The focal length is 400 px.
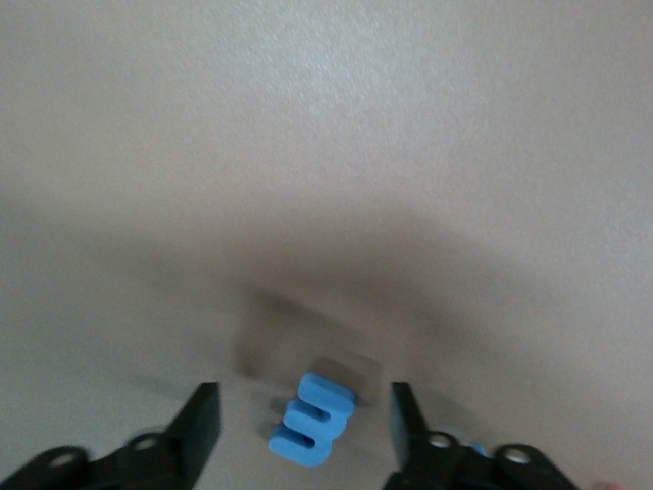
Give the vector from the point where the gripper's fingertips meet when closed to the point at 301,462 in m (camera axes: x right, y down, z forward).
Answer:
(-0.001, 0.025, -0.004)

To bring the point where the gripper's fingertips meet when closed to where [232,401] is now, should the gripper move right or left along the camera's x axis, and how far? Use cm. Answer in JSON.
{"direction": "left", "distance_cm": 3.0}

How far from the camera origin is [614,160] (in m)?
0.137

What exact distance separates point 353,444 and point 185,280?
0.318 ft

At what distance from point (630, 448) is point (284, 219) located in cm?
16.7

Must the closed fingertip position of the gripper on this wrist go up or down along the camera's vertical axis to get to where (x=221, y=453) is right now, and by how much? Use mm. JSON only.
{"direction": "down", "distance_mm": 26}

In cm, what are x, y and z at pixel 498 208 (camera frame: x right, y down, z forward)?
(6.1, -1.5, 14.2)

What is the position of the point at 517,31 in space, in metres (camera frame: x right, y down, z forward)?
(0.063, -0.073, 0.130)

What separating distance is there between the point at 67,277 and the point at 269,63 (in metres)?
0.114

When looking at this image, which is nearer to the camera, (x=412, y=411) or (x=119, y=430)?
(x=412, y=411)

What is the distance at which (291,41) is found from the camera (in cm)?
13.4

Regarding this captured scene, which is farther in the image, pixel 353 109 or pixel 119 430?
pixel 119 430

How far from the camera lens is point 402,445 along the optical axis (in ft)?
0.418

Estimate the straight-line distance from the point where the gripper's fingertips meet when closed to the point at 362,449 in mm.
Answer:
33

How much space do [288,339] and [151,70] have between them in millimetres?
110

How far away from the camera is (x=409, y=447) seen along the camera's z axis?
4.59 inches

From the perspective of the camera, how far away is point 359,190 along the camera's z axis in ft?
0.470

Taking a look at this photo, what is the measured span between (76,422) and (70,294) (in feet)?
0.191

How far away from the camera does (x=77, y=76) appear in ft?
0.458

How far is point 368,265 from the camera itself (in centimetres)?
14.9

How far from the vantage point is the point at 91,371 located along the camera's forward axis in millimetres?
164

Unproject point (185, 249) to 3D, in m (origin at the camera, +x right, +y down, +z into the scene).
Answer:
(-0.055, 0.000, 0.151)

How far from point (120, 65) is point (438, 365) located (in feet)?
0.531

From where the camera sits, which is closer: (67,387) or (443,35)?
(443,35)

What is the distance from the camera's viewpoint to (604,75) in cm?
13.2
